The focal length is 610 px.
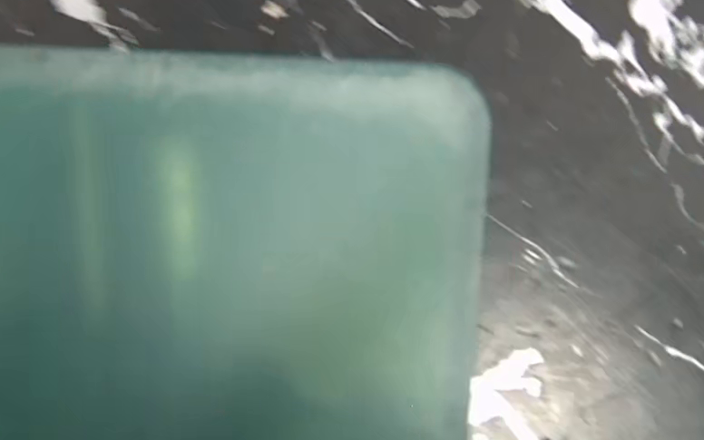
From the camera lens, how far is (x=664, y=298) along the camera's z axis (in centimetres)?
22.9

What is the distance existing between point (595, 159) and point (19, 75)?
0.646 ft

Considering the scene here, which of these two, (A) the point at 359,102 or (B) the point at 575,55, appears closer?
(A) the point at 359,102

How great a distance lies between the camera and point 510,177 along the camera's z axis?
221 millimetres

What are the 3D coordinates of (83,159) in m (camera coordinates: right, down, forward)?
(-0.033, -0.007, 0.069)

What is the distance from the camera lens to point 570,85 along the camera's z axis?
0.226 metres

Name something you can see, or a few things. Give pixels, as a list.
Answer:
- dark green pencil case (200,319)

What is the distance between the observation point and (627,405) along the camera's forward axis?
0.225 m

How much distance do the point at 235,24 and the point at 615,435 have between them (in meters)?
0.173

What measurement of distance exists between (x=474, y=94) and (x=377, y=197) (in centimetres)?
1.8

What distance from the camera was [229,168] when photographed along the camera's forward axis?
7.3cm

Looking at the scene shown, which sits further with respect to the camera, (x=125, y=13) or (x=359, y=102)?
(x=125, y=13)

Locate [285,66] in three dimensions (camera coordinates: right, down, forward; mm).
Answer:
(-9, -18, 77)

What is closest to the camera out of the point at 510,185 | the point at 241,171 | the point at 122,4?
the point at 241,171

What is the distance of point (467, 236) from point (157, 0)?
0.530 feet

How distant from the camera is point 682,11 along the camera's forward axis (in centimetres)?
23.3

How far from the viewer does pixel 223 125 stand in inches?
2.88

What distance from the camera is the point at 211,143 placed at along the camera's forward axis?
2.86 inches
